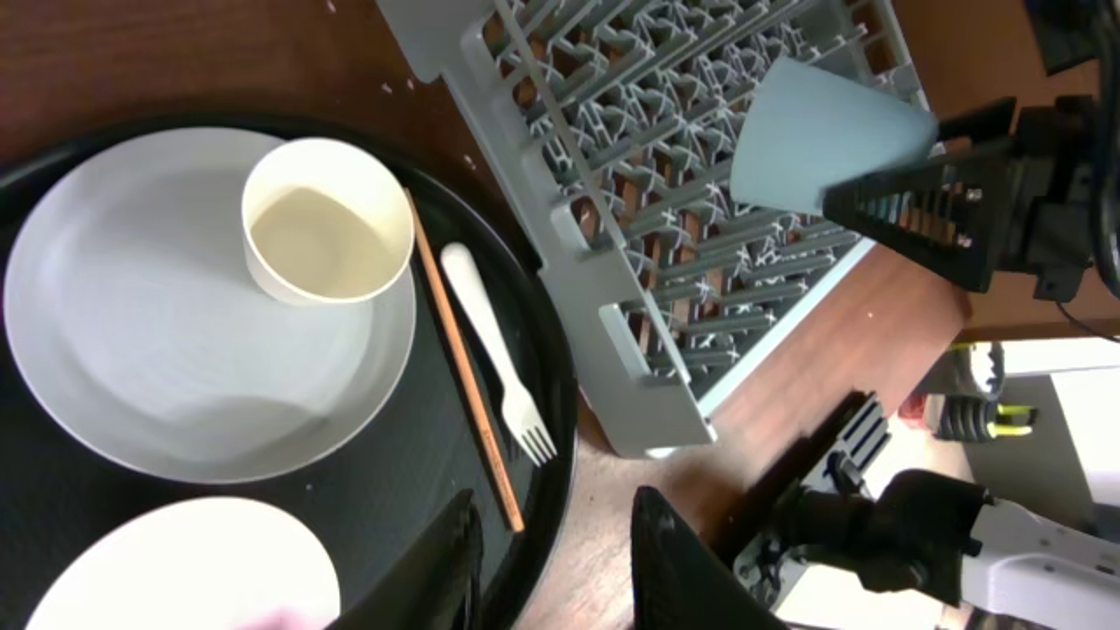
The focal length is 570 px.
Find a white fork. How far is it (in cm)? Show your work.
Pixel: (518, 408)
Opposite edges: (447, 245), (542, 463)
Span in the image = √((542 − 447)² + (463 − 245)²) = 238 px
True span ≈ 16.3 cm
Distance from the camera = focal length × true span ÷ span in the image = 570 × 16.3 ÷ 238 = 39.0 cm
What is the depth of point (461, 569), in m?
0.07
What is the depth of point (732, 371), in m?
0.49
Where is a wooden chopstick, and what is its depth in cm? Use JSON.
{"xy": [511, 508], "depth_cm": 38.3}
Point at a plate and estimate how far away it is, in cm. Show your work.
Pixel: (207, 382)
Opposite edges: (68, 175), (332, 450)
Span in the image = √((332 − 68)² + (450 − 175)²) = 381 px
True span ≈ 18.3 cm
Distance from the camera = focal length × true span ÷ span in the image = 570 × 18.3 ÷ 381 = 27.4 cm
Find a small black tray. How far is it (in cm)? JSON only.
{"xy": [368, 496], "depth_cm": 33.9}
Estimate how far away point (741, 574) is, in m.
0.47
